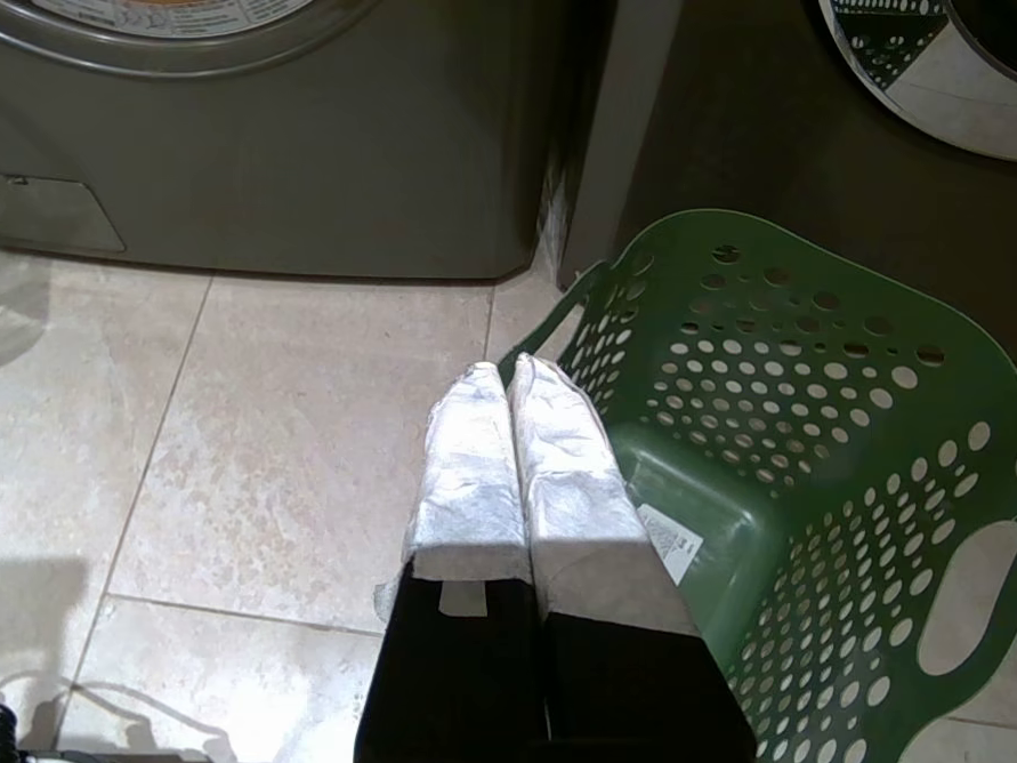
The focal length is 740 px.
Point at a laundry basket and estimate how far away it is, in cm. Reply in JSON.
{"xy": [806, 398], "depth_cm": 61.9}
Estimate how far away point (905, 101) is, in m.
0.527
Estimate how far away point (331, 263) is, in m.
0.844
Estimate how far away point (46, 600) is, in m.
0.717
